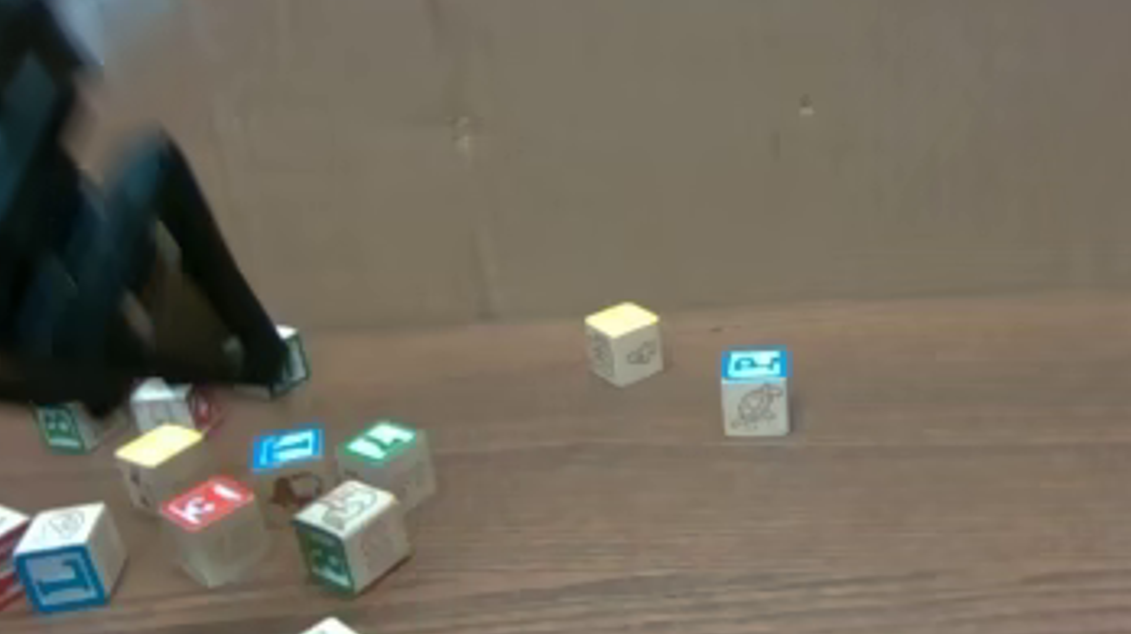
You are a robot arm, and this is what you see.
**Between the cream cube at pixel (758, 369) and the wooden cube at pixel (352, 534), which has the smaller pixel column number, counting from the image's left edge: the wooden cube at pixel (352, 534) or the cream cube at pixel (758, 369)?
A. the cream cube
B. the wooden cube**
B

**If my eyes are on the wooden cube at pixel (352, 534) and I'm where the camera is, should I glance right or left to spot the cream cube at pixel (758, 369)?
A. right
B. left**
A

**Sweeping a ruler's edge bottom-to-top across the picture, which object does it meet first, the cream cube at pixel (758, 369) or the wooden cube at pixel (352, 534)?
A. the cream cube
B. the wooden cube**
B

